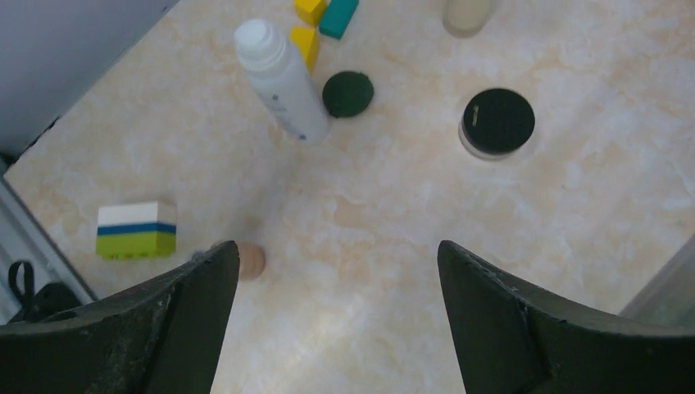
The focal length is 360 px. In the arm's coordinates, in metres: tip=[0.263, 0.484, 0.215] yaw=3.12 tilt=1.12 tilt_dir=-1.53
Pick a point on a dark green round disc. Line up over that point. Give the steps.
Dark green round disc: at (348, 89)
Spot straight below the gripper: (367, 270)
Error right in the picture ≈ -0.017 m
Error up in the picture ≈ 0.179 m
Picture right, in the arm's axes = (cos(yaw), sin(yaw)) = (cos(3.12), sin(3.12)) = (-1.000, 0.022)
Picture up, in the arm's axes = (-sin(yaw), cos(yaw)) = (-0.022, -1.000)
Move = error right × picture right + error up × picture up = -0.017 × (-1.000, 0.022) + 0.179 × (-0.022, -1.000) = (0.013, -0.179) m
Goal = tip + move = (0.263, 0.484) + (0.013, -0.179) = (0.276, 0.305) m
Length of the move = √(0.013² + (-0.179)²) = 0.179 m
Lined up to begin with (within 0.02 m)? 0.179 ≥ 0.02, so no
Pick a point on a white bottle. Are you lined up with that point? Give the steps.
White bottle: at (271, 61)
Spot straight below the gripper: (367, 270)
Error right in the picture ≈ -0.051 m
Error up in the picture ≈ 0.123 m
Picture right, in the arm's axes = (cos(yaw), sin(yaw)) = (cos(3.12), sin(3.12)) = (-1.000, 0.022)
Picture up, in the arm's axes = (-sin(yaw), cos(yaw)) = (-0.022, -1.000)
Move = error right × picture right + error up × picture up = -0.051 × (-1.000, 0.022) + 0.123 × (-0.022, -1.000) = (0.048, -0.124) m
Goal = tip + move = (0.263, 0.484) + (0.048, -0.124) = (0.311, 0.360) m
Length of the move = √(0.048² + (-0.124)²) = 0.133 m
Lined up (within 0.02 m)? 0.133 ≥ 0.02, so no
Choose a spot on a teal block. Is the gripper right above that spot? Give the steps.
Teal block: at (331, 32)
Spot straight below the gripper: (367, 270)
Error right in the picture ≈ -0.034 m
Error up in the picture ≈ 0.244 m
Picture right, in the arm's axes = (cos(yaw), sin(yaw)) = (cos(3.12), sin(3.12)) = (-1.000, 0.022)
Picture up, in the arm's axes = (-sin(yaw), cos(yaw)) = (-0.022, -1.000)
Move = error right × picture right + error up × picture up = -0.034 × (-1.000, 0.022) + 0.244 × (-0.022, -1.000) = (0.029, -0.245) m
Goal = tip + move = (0.263, 0.484) + (0.029, -0.245) = (0.292, 0.239) m
Length of the move = √(0.029² + (-0.245)²) = 0.247 m
Lined up (within 0.02 m)? 0.247 ≥ 0.02, so no
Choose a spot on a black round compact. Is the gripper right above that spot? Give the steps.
Black round compact: at (498, 121)
Spot straight below the gripper: (367, 270)
Error right in the picture ≈ 0.121 m
Error up in the picture ≈ 0.130 m
Picture right, in the arm's axes = (cos(yaw), sin(yaw)) = (cos(3.12), sin(3.12)) = (-1.000, 0.022)
Picture up, in the arm's axes = (-sin(yaw), cos(yaw)) = (-0.022, -1.000)
Move = error right × picture right + error up × picture up = 0.121 × (-1.000, 0.022) + 0.130 × (-0.022, -1.000) = (-0.124, -0.127) m
Goal = tip + move = (0.263, 0.484) + (-0.124, -0.127) = (0.139, 0.357) m
Length of the move = √((-0.124)² + (-0.127)²) = 0.177 m
Lined up (within 0.02 m)? 0.177 ≥ 0.02, so no
